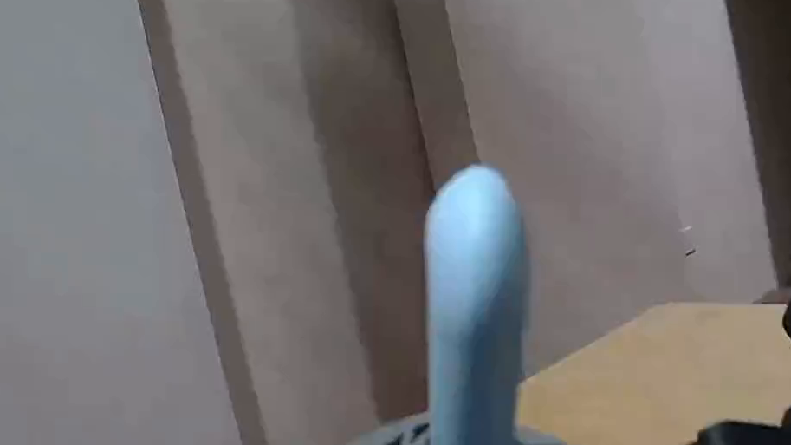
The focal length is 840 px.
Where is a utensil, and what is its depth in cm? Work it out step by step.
Position in the image: (477, 323)
Endpoints: (428, 356), (523, 354)
Size in the image = √((523 − 428)² + (356 − 354)²) = 95 px
Actual size ≈ 1.0 cm
Distance from the camera = focal length × actual size ÷ size in the image = 840 × 1.0 ÷ 95 = 8.8 cm
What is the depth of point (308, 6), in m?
2.01
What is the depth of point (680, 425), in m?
0.59
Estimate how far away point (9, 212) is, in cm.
131.5
